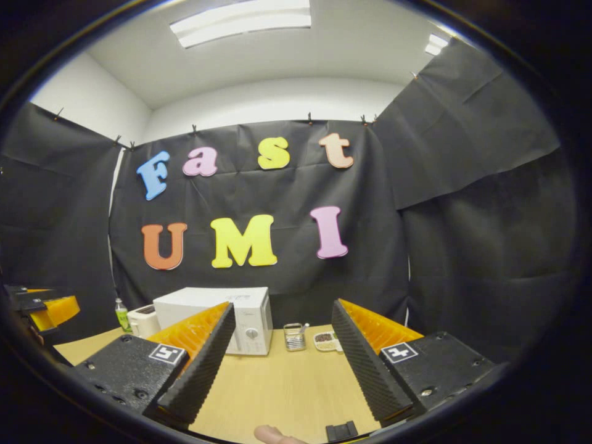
The z-distance from the camera to pixel (333, 133) is 102 centimeters.
The camera's distance to pixel (200, 113) comes out to 116 centimeters.
The estimated depth of pixel (224, 134) from the camera is 99 centimeters.
A straight line from pixel (224, 134) to pixel (361, 139) would be 80 centimeters long.
Pixel (305, 179) is at a depth of 93 centimeters.
Pixel (361, 139) lies at roughly 100 centimeters from the camera.
Of pixel (190, 306) and pixel (423, 275), the one sitting further away is pixel (423, 275).
